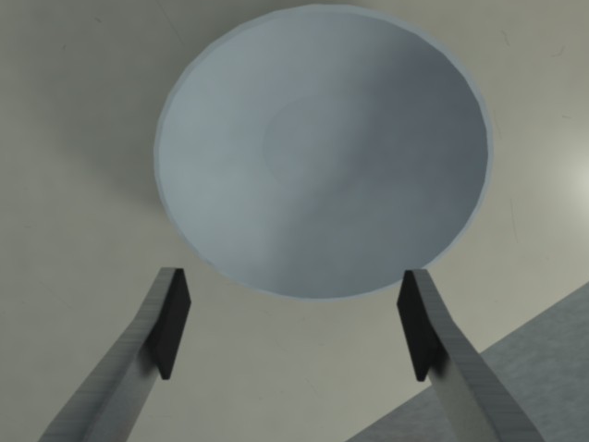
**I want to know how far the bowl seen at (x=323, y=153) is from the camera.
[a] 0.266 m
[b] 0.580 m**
a

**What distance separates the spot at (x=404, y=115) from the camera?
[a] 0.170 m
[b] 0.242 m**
b

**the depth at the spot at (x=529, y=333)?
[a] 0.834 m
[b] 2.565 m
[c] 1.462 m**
c

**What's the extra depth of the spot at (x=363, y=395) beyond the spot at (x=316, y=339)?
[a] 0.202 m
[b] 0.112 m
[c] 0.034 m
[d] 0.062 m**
d

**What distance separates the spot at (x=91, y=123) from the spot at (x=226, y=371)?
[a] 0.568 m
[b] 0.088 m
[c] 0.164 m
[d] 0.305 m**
d

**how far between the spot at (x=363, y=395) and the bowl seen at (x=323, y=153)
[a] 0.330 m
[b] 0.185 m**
a

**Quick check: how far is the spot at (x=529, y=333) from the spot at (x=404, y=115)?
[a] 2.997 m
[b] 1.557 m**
b

